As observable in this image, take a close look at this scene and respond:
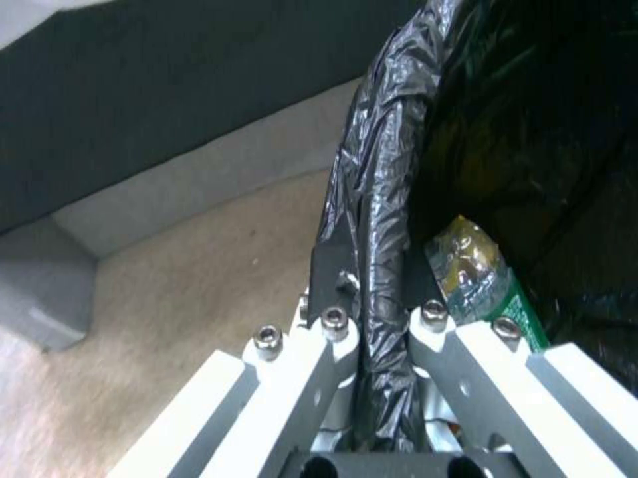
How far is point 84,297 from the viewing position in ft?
1.71

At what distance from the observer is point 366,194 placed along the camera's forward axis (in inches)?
4.44

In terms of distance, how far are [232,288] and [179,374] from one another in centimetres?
11.6

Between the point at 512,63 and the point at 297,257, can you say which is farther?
the point at 297,257

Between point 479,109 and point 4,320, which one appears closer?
point 479,109

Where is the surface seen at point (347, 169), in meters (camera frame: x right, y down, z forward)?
(0.012, -0.021, 0.126)

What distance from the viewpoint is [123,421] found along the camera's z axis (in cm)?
44.7

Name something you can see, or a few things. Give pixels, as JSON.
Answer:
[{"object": "green bottle label", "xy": [524, 317]}]

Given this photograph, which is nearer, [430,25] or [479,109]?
[430,25]

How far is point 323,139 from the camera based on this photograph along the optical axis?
47.0 cm

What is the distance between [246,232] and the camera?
0.50 m

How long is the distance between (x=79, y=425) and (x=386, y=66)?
560 millimetres

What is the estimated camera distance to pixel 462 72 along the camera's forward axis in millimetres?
138

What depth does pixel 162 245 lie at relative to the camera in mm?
538

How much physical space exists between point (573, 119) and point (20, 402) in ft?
2.36

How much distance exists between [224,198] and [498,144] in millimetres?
416

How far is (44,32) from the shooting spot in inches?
7.52

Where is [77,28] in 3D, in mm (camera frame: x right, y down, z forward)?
(-151, -101, 199)
